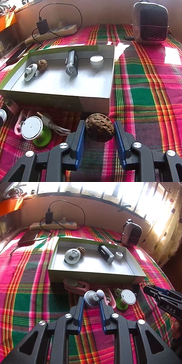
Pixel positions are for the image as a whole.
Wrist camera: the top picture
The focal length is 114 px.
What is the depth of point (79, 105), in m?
0.15
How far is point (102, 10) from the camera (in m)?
0.43
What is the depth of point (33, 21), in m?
0.46
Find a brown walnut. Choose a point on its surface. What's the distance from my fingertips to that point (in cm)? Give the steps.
Where the fingertips would meet: at (99, 126), depth ~ 12.9 cm
Brown walnut: at (98, 127), depth ~ 10.0 cm
Forward = object depth - fingertip depth = 10.0 - 12.9 = -2.9 cm
Right of the fingertips ~ -0.1 cm
Down from the fingertips ~ -0.7 cm
Total distance = sqrt(forward**2 + right**2 + down**2) = sqrt((-2.9)**2 + (-0.1)**2 + (-0.7)**2) = 3.0 cm
